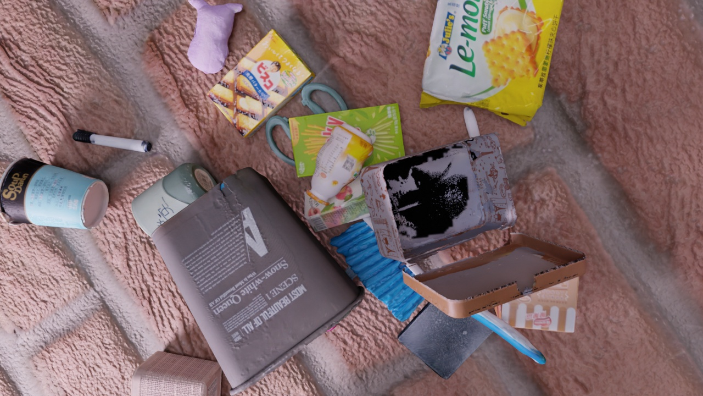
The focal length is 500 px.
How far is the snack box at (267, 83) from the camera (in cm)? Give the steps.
Edge pixels: (225, 117), (293, 52)
Actual size across the line of sight ~ 13.9 cm
Size in the image = sqrt((293 - 225)**2 + (117 - 52)**2) = 94 px
Depth = focal length * actual size / size in the image = 500 * 13.9 / 94 = 73.9 cm
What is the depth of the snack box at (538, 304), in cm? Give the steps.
Edge pixels: (494, 310), (579, 279)
Actual size across the line of sight ~ 12.2 cm
Size in the image = sqrt((579 - 494)**2 + (310 - 279)**2) = 90 px
Depth = focal length * actual size / size in the image = 500 * 12.2 / 90 = 67.8 cm
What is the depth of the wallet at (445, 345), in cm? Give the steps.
Edge pixels: (471, 317), (427, 365)
Actual size across the line of sight ~ 9.6 cm
Size in the image = sqrt((471 - 427)**2 + (365 - 317)**2) = 65 px
Depth = focal length * actual size / size in the image = 500 * 9.6 / 65 = 73.8 cm
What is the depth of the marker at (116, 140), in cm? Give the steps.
Edge pixels: (72, 134), (151, 148)
Actual size across the line of sight ~ 12.7 cm
Size in the image = sqrt((151 - 72)**2 + (148 - 134)**2) = 80 px
Depth = focal length * actual size / size in the image = 500 * 12.7 / 80 = 79.4 cm
